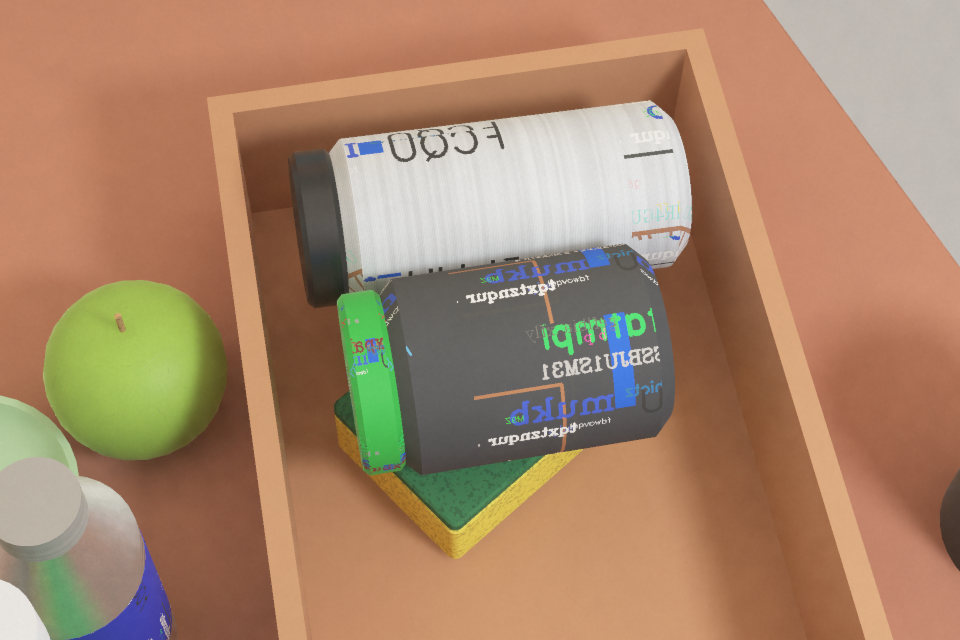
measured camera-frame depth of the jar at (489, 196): 25 inches.
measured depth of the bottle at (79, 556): 22 inches.
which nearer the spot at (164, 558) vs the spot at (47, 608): The spot at (47, 608).
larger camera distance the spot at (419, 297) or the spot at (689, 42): The spot at (689, 42).
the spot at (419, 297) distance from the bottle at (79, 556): 6 inches.
